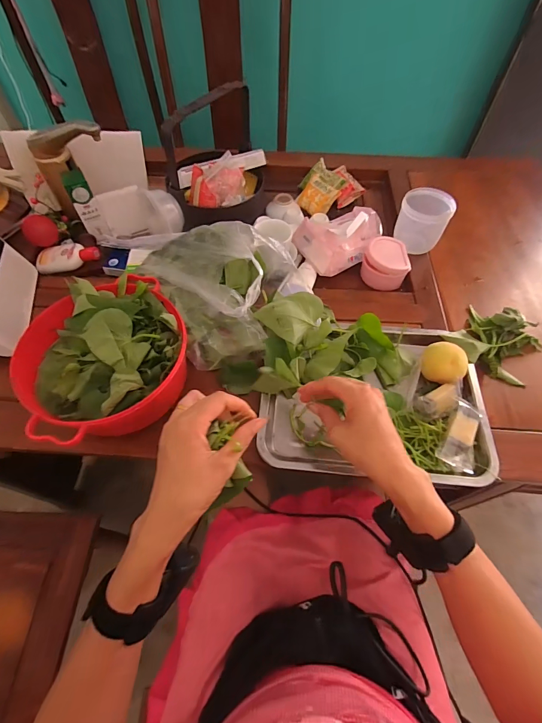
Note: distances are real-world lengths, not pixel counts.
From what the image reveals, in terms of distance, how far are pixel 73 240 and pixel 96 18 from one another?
0.95 metres

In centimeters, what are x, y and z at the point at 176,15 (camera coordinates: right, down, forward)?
(-28.0, -102.1, 101.5)

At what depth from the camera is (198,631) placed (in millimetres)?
497

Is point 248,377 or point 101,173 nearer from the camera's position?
point 248,377

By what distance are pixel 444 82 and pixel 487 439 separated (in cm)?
136.0

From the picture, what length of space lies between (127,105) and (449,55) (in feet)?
3.72

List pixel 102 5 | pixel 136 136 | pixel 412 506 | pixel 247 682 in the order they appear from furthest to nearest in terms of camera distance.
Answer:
1. pixel 102 5
2. pixel 136 136
3. pixel 247 682
4. pixel 412 506

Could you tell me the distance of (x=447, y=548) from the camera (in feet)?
1.01

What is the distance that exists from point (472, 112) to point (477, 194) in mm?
720

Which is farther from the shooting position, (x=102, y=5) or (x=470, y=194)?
(x=102, y=5)

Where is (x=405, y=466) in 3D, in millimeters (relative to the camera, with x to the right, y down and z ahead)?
(131, 102, 334)

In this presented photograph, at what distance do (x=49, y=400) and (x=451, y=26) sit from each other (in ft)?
5.13

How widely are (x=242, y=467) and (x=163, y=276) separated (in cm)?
32.5

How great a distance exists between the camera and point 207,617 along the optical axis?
0.50 meters

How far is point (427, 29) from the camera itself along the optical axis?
3.761 feet

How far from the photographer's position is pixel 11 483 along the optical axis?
3.049 ft

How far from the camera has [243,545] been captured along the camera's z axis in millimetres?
570

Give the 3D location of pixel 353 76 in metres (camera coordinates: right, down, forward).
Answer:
(0.325, -1.115, 1.348)

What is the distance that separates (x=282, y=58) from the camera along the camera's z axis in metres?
1.08

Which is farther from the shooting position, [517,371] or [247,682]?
[517,371]

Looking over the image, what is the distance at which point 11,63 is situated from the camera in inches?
44.13

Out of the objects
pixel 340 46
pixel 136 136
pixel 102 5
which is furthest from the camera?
pixel 340 46

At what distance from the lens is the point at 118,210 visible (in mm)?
713
